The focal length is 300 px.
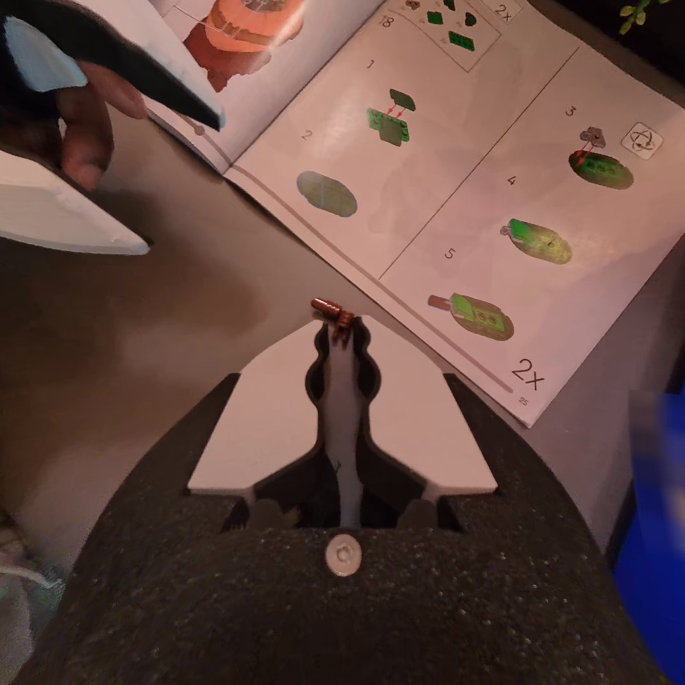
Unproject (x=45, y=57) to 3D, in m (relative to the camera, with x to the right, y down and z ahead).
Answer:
(-0.094, -0.090, 0.098)

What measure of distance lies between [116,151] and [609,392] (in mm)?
275

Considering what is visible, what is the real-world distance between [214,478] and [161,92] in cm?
10.9

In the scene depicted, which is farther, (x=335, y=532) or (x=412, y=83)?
(x=412, y=83)

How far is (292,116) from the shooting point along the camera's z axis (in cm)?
16.0

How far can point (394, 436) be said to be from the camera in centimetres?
7.3

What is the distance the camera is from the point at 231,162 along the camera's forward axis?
0.519ft

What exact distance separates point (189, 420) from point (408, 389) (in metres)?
0.060

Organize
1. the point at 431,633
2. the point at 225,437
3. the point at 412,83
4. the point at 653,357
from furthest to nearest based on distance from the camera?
the point at 412,83, the point at 653,357, the point at 225,437, the point at 431,633

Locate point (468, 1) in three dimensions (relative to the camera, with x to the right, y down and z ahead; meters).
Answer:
(0.067, -0.180, 0.162)

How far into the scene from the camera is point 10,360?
0.152m

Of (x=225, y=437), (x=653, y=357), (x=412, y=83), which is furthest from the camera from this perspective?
(x=412, y=83)

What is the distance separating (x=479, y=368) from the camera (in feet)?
0.459

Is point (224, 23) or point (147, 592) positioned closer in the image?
point (147, 592)

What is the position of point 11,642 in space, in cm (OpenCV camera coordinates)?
(-11.8, 10.7, 10.7)

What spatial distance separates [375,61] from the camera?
161 millimetres

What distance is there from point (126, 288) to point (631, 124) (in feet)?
0.880

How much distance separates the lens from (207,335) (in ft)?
0.489

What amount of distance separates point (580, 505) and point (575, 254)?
0.115 meters

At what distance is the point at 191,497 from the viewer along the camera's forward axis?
61mm

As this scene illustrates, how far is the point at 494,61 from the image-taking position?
0.159 m

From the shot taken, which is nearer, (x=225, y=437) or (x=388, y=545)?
(x=388, y=545)

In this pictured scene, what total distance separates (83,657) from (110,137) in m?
0.159
